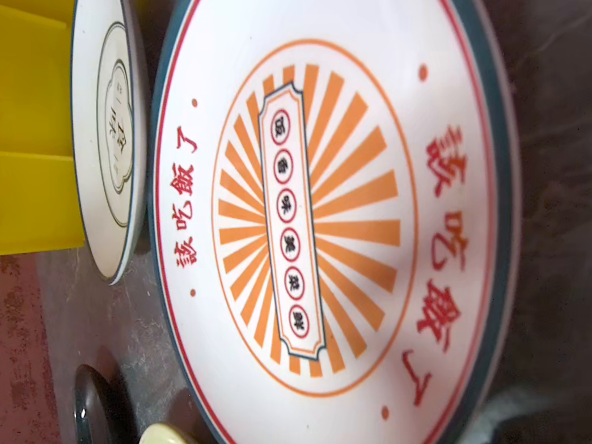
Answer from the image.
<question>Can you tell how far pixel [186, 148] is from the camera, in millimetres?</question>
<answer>192</answer>
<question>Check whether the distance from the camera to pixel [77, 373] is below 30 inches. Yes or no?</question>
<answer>yes</answer>
